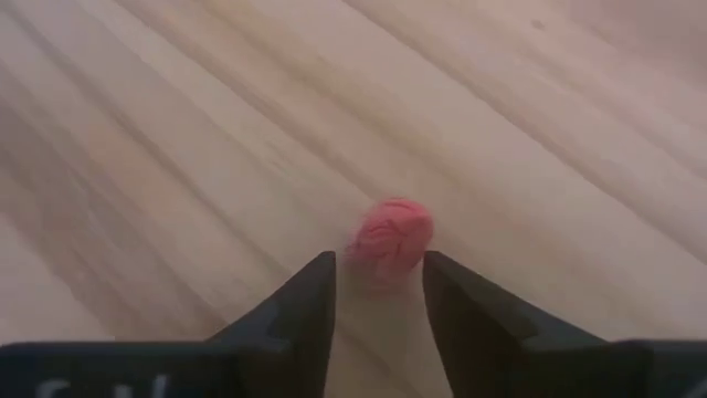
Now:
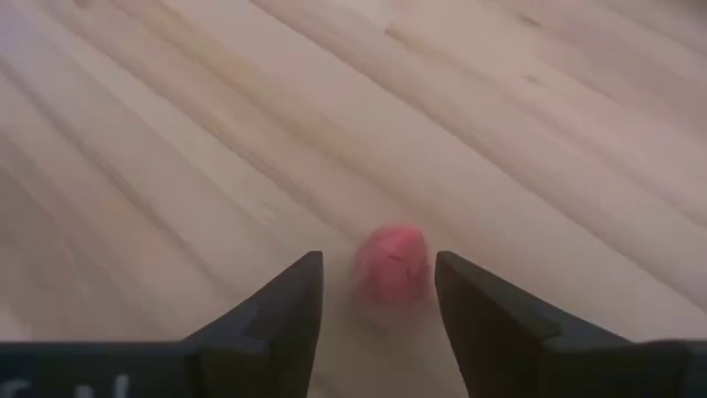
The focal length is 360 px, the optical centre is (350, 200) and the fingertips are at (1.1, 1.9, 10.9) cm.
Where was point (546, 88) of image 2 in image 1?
[552, 35]
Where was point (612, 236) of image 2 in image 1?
[613, 186]
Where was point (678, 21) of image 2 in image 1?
out of view
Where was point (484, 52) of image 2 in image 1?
out of view
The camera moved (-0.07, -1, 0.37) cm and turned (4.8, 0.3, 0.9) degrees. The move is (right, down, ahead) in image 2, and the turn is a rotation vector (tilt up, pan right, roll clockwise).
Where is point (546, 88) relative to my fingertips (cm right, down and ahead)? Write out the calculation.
Match in image 1: (552, 35)
Lens distortion: small, but there's too little parallax to triangulate reliably
Depth: about 14.2 cm
Right of the camera = (x - centre x) * depth / focal length = (546 - 350) * 14.2 / 360 = 7.7 cm
Down from the camera = (y - centre y) * depth / focal length = (88 - 200) * 14.2 / 360 = -4.4 cm
From the fingertips = (right, down, depth) - fingertips = (7.7, -4.4, 14.2) - (1.1, 1.9, 10.9) = (6.6, -6.3, 3.3) cm
Would closing now pinch that exact spot? no
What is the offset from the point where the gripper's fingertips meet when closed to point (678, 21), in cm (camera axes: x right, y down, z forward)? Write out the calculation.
Match in image 1: out of view, so can't triangulate
Depth: about 15.2 cm
Right of the camera: about 14.0 cm
Down from the camera: about -7.6 cm
From the fingertips = (right, down, depth) - fingertips = (14.0, -7.6, 15.2) - (1.1, 1.9, 10.9) = (12.9, -9.5, 4.3) cm
Would closing now pinch that exact spot? no
